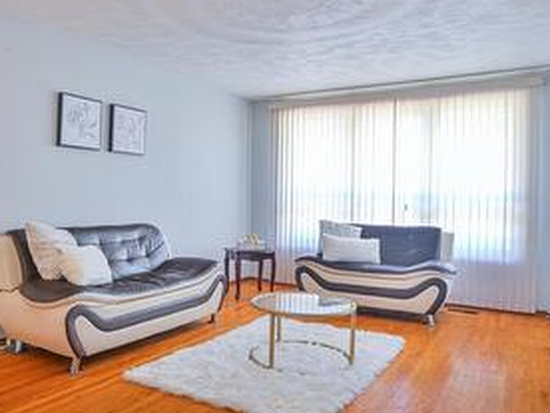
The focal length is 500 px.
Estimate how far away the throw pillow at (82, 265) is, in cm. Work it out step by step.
Edges: (59, 268), (110, 268)
Actual size: about 33.9 cm
Apparent size = 110 - 59 = 51 px
Depth = focal length * actual size / apparent size = 500 * 33.9 / 51 = 332.4 cm
